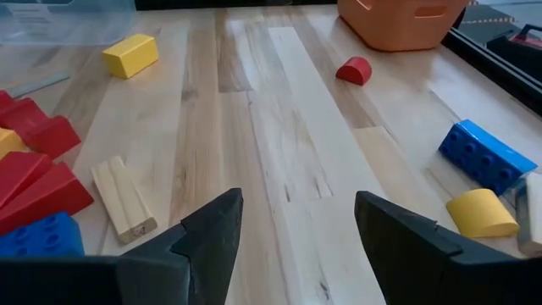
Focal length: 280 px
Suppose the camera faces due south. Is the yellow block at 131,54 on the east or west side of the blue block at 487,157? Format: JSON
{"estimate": "east"}
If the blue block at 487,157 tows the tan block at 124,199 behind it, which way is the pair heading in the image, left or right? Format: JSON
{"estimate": "right"}
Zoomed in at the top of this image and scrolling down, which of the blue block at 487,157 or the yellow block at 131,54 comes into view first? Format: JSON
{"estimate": "the yellow block"}
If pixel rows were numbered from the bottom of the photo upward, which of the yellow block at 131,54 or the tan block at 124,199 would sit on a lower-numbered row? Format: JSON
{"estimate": "the tan block"}
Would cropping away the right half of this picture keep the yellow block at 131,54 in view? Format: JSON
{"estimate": "yes"}
